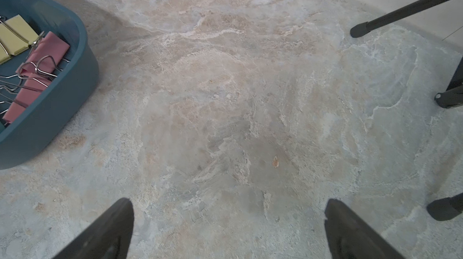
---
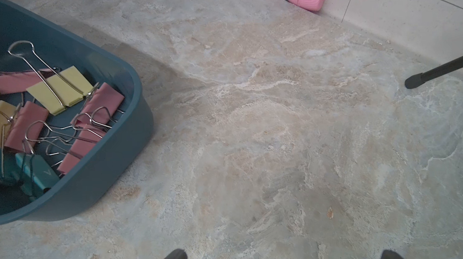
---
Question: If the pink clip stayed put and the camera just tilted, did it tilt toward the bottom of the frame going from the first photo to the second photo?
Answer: no

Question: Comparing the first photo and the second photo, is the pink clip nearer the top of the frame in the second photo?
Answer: no

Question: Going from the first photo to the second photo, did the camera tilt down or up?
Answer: up

